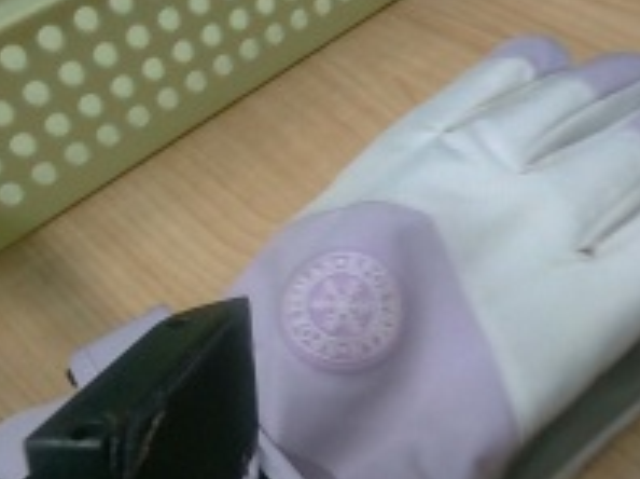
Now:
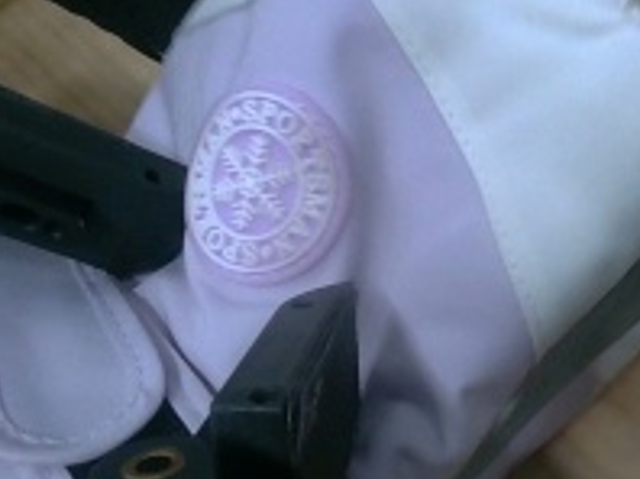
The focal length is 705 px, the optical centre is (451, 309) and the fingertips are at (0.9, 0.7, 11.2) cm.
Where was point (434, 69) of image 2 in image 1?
[467, 271]
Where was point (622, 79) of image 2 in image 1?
[574, 289]
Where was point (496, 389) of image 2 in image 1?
[492, 462]
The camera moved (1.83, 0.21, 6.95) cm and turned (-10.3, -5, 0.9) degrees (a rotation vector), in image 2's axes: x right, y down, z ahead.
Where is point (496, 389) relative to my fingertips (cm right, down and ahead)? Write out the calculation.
Same point in image 1: (492, 462)
Lens distortion: small
Corrected for the turn = (492, 462) rotated by (10.3, 5, -0.9) degrees = (554, 333)
Parallax in x = 554 − 496 = 58 px
Pixels from centre = 554 − 451 = 103 px
Depth = (focal length × move right − pixels from centre × move ahead) ÷ parallax = (705 × 1.83 − 103 × 6.95) ÷ 58 = (1290.15 − 715.85) ÷ 58 = 574.3 ÷ 58 = 9.9 cm
Right of the camera = (x − centre x) × depth ÷ focal length = (496 − 451) × 9.9 ÷ 705 = 0.6 cm
Down from the camera = (y − centre y) × depth ÷ focal length = (389 − 309) × 9.9 ÷ 705 = 1.1 cm
Offset = (right, down, depth) − fingertips = (0.6, 1.1, 9.9) − (0.9, 0.7, 11.2) = (-0.3, 0.4, -1.3) cm
Between the fingers? yes
